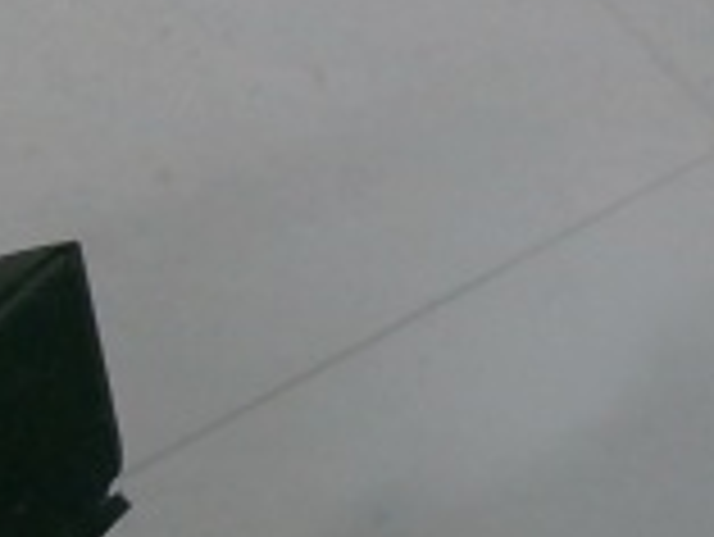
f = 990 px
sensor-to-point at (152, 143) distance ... 6.8 inches
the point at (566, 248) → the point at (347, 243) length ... 1.4 inches
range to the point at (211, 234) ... 6.5 inches
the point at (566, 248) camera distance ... 6.5 inches
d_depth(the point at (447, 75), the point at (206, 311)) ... 1.2 inches
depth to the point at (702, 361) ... 6.1 inches
